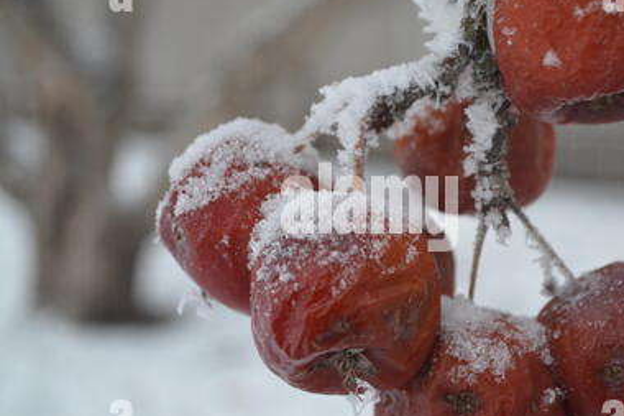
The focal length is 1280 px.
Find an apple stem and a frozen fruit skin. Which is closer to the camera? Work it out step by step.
Apple stem: pixel (477, 255), depth: about 22.6 cm
Frozen fruit skin: pixel (345, 309), depth: about 19.5 cm
Compare the depths: 19.5 < 22.6
Closer to the camera: frozen fruit skin
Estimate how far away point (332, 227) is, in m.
0.198
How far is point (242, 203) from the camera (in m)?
0.214
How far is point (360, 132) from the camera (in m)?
0.208
